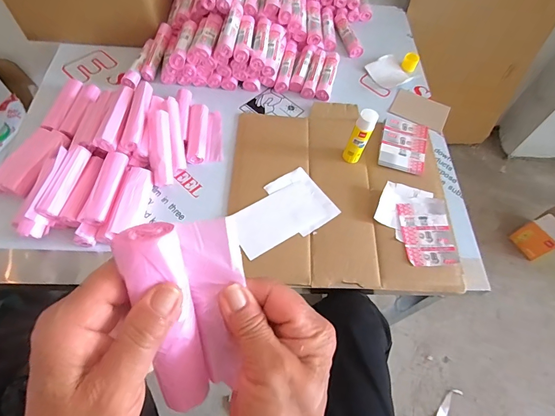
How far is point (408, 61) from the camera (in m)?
0.741
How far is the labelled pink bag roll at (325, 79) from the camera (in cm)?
70.6
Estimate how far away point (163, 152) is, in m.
0.552
